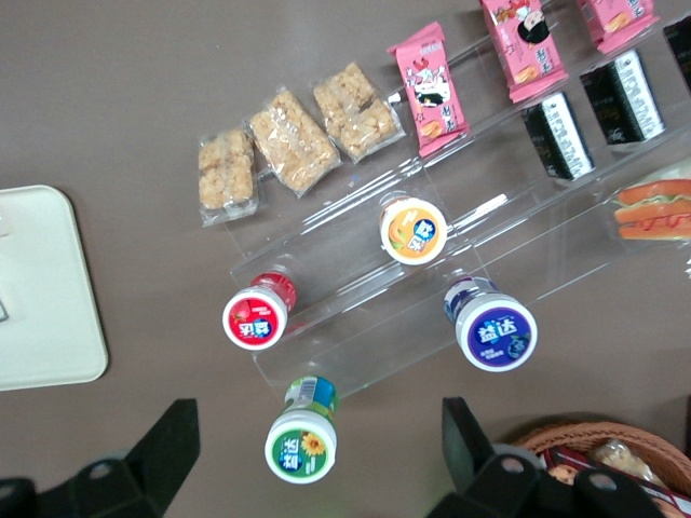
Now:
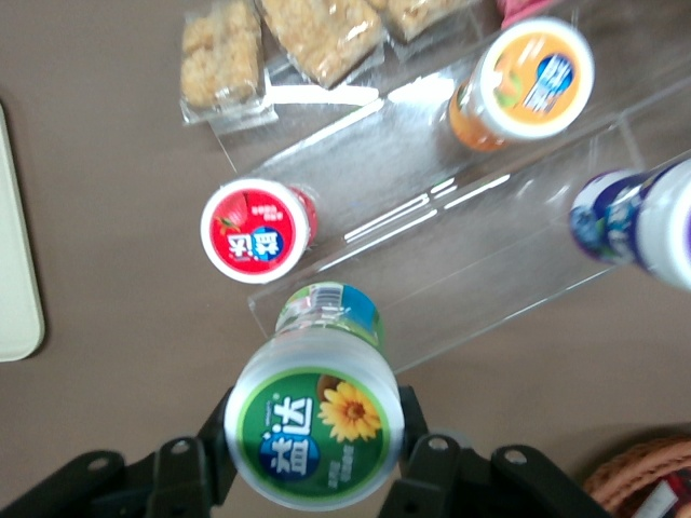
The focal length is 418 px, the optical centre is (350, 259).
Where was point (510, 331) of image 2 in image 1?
[442, 352]
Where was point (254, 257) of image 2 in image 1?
[254, 335]
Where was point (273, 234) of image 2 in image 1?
[265, 323]
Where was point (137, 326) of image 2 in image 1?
[174, 355]
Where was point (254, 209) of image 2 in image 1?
[253, 309]
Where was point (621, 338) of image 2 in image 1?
hidden
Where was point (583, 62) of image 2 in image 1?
[440, 222]
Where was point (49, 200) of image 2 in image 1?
[106, 267]
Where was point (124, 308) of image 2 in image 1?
[164, 342]
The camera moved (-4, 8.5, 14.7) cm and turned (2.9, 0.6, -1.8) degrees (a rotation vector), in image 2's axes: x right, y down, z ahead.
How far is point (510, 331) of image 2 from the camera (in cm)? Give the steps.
Match in image 1: (442, 352)
Lens distortion: small
With the camera's turn undone = (442, 352) rotated by (-2.9, -0.6, 1.8) degrees = (435, 377)
Shift in x = 435 - 510 = -75 px
Pixels from centre = 435 - 350 = 85 px
Depth = (focal length · move right - pixels from centre · move ahead) / shift = (418 · (-4) - 85 · 14.7) / (-75) = (-1672 - 1249.5) / (-75) = -2921.5 / (-75) = 39.0 cm
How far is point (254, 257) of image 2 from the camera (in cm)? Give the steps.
Match in image 1: (254, 335)
Lens distortion: small
With the camera's turn undone = (254, 335) rotated by (-2.9, -0.6, 1.8) degrees = (246, 354)
Shift in y = 354 - 257 = 97 px
Pixels from centre = 354 - 259 = 95 px
Depth = (focal length · move down - pixels from centre · move ahead) / shift = (418 · 8.5 - 95 · 14.7) / 97 = (3553 - 1396.5) / 97 = 2156.5 / 97 = 22.2 cm
